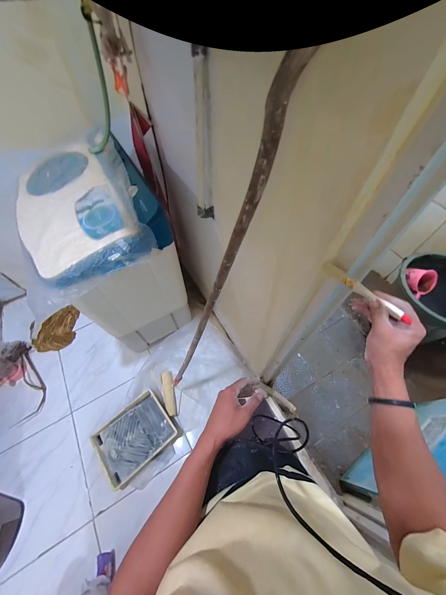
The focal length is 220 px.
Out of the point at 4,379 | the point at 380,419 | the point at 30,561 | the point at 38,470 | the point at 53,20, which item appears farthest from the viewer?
the point at 4,379

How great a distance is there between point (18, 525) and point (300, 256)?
5.326 ft

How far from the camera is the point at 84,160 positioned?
0.987 meters

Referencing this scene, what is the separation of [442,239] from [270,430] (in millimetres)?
1487

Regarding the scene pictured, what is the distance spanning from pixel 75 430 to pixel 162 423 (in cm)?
47.8

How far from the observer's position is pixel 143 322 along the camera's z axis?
3.838ft

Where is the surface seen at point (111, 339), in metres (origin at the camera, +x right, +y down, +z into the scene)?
(-0.725, 0.271, 1.451)

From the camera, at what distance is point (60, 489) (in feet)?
3.547

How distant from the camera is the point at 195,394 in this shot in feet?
4.293

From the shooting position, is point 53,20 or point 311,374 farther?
point 311,374

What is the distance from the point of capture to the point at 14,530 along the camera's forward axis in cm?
98.0

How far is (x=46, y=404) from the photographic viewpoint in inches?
50.78

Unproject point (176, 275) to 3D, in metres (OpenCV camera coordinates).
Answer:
(-0.215, -0.100, 1.039)

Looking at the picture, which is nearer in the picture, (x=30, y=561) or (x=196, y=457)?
(x=196, y=457)

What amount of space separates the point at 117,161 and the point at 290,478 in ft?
3.800

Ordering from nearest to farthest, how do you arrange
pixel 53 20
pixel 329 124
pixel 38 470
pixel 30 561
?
pixel 329 124 → pixel 53 20 → pixel 30 561 → pixel 38 470

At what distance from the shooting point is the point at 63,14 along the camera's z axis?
2.782 ft

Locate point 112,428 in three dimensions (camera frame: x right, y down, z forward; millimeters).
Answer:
(-572, 678, 1155)

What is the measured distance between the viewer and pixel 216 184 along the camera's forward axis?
70.2 centimetres

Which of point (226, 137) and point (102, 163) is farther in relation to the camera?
point (102, 163)

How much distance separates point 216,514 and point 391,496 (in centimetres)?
23.8

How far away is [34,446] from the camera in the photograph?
1.179 m

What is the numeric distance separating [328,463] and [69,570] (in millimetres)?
1249
